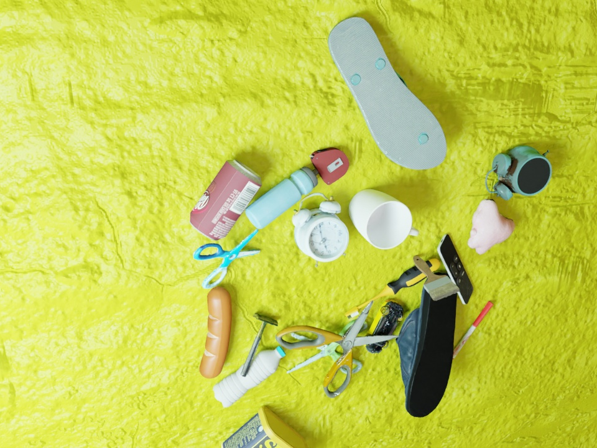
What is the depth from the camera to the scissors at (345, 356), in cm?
101.2
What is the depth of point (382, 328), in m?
1.04
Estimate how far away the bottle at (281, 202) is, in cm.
87.9
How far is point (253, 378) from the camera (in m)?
0.96
